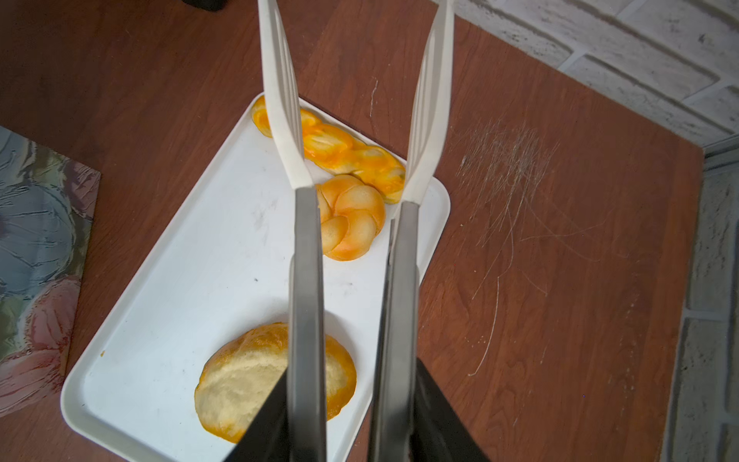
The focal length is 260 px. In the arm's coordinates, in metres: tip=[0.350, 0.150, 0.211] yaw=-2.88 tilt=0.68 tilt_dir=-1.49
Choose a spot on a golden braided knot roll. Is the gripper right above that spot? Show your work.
Golden braided knot roll: pixel (350, 203)
Where the gripper would land: (358, 374)
Error right in the picture ≈ 0.014 m, after correcting for the viewing angle (in raw pixels, the point is left of the landing spot)
Error up in the picture ≈ 0.107 m
Picture right, in the arm's axes = (cos(yaw), sin(yaw)) = (cos(-2.88), sin(-2.88)) = (-0.966, -0.259)
Picture up, in the arm's axes = (-sin(yaw), cos(yaw)) = (0.259, -0.966)
Move = error right · picture right + error up · picture up = 0.014 · (-0.966, -0.259) + 0.107 · (0.259, -0.966) = (0.014, -0.107) m
Target = tip + move = (0.350, 0.150) + (0.014, -0.107) = (0.364, 0.043) m
Length of the move = √(0.014² + (-0.107)²) = 0.108 m
Lined up (within 0.02 m)? 0.108 ≥ 0.02, so no
